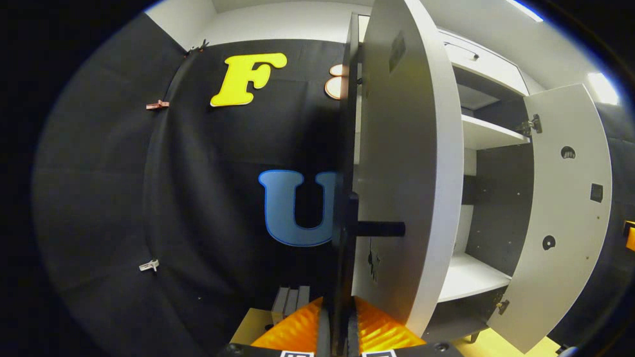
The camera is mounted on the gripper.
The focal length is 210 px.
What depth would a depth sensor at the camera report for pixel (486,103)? 504 mm
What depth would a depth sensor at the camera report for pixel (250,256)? 720 mm
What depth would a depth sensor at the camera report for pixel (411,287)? 84 mm
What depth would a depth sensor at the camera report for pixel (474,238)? 578 mm
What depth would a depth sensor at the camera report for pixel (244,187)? 718 mm
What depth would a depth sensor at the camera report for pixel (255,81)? 726 mm
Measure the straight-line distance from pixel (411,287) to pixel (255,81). 872 mm
